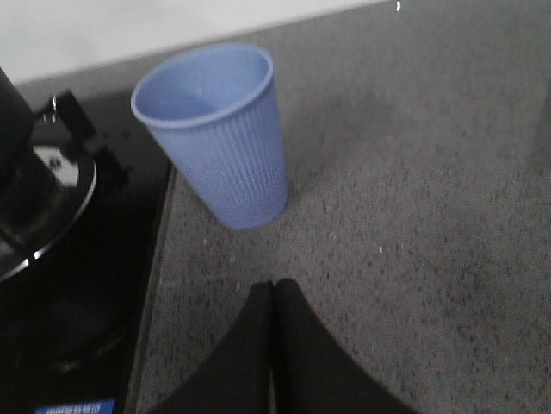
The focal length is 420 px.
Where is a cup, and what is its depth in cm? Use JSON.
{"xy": [219, 131], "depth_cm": 21.0}
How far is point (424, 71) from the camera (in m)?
0.40
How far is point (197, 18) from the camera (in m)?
0.52
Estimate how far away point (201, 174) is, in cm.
23.6
